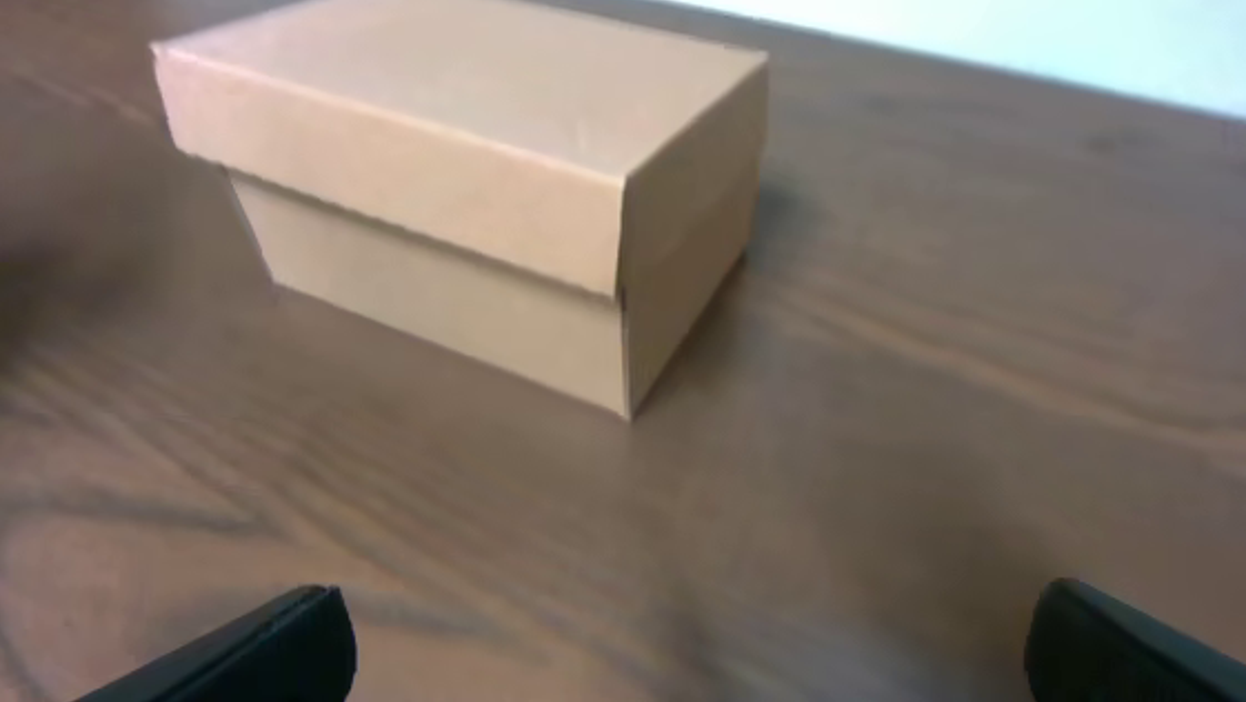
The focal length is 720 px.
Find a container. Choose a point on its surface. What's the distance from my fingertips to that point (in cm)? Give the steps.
Where the fingertips would meet: pixel (680, 639), depth ≈ 9.5 cm
Container: pixel (469, 167), depth ≈ 22.4 cm
Forward = object depth − fingertip depth = 22.4 − 9.5 = 12.9 cm
Right of the fingertips ≈ -6.6 cm
Down from the fingertips ≈ -9.9 cm
Total distance = √(forward² + right² + down²) = √(12.9² + (-6.6)² + (-9.9)²) = 17.5 cm
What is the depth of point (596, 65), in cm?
27.3
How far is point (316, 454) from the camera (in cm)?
27.3
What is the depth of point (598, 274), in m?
0.226
